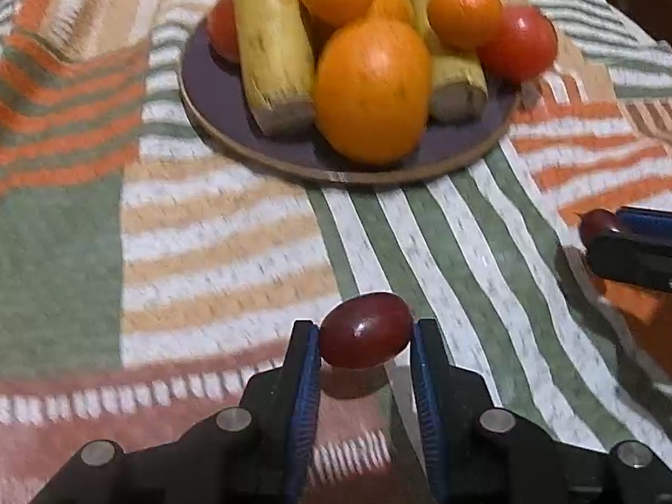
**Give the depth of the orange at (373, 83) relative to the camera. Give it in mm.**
The orange at (373, 83) sits about 167 millimetres away.

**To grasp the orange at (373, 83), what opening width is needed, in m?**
0.045 metres or so.

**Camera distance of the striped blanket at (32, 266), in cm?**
About 15.4 centimetres from the camera.

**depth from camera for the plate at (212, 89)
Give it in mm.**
The camera is 217 millimetres from the plate at (212, 89).

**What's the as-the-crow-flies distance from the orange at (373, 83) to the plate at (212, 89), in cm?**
Around 9.7 centimetres, point to point.

